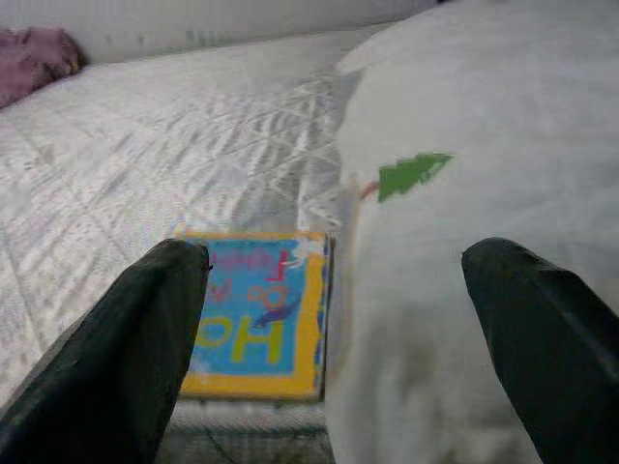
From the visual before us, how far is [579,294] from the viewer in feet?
0.225

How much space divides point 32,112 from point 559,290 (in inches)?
48.98

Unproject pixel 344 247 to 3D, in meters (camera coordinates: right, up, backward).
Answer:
(0.021, -0.012, -0.241)

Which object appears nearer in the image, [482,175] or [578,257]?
[578,257]

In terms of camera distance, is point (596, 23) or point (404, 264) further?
point (596, 23)

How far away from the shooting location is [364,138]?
0.304 metres

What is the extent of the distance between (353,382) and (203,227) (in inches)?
11.33

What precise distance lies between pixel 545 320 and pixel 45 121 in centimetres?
110.3

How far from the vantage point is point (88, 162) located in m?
0.661

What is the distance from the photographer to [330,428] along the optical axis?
226 millimetres

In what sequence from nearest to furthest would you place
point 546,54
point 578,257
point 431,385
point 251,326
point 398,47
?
1. point 578,257
2. point 431,385
3. point 546,54
4. point 251,326
5. point 398,47

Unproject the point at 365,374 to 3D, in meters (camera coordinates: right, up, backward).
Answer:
(0.029, -0.077, -0.208)

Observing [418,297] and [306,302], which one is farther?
[306,302]

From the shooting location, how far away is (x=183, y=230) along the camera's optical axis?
0.448 metres

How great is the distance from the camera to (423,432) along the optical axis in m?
0.195

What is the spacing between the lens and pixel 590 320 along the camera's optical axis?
64mm

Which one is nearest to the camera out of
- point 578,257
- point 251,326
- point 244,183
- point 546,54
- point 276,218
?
point 578,257

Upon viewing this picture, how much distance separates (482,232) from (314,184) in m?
0.329

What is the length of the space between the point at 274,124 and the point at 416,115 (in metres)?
0.448

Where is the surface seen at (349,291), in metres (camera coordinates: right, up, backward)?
(0.022, -0.035, -0.218)

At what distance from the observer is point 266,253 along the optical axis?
1.283 ft

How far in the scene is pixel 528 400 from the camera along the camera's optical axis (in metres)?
0.079
